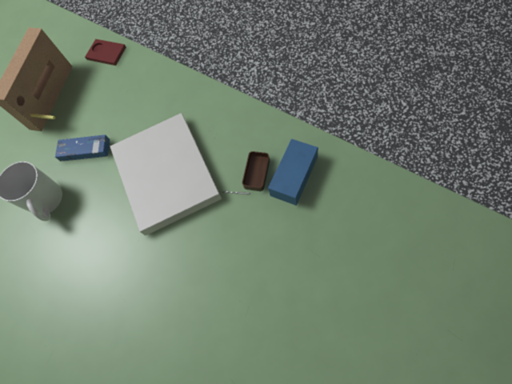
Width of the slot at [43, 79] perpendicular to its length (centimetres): 2
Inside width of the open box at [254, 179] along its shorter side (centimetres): 4
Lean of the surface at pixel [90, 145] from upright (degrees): 90
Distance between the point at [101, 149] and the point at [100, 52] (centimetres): 27
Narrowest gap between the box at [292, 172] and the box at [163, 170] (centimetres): 9
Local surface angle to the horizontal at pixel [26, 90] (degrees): 90
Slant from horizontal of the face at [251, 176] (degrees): 1
